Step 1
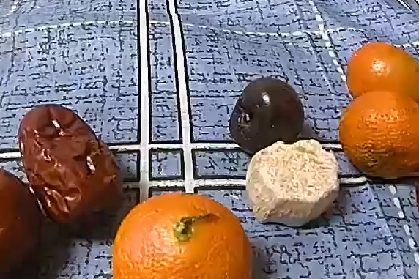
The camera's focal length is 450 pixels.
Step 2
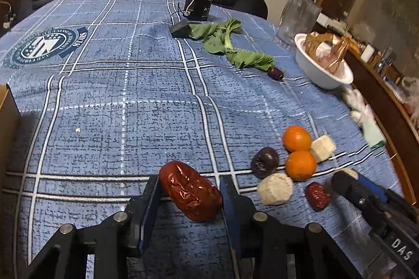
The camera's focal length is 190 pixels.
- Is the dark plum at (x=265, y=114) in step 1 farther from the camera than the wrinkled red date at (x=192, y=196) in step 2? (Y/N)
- Y.
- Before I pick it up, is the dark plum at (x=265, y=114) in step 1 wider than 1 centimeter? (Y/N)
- Y.
